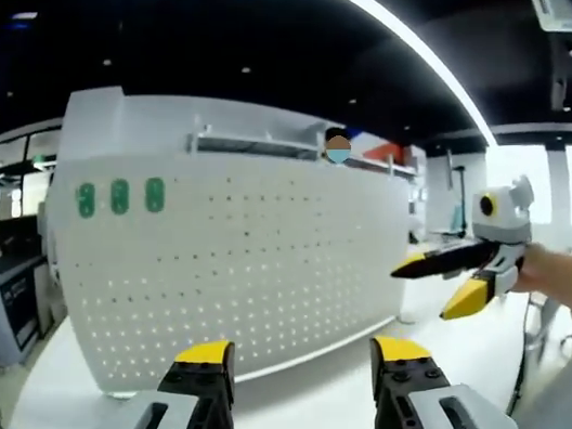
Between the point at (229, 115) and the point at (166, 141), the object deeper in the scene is the point at (229, 115).
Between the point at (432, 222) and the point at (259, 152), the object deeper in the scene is the point at (432, 222).
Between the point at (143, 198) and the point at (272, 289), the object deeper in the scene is the point at (272, 289).
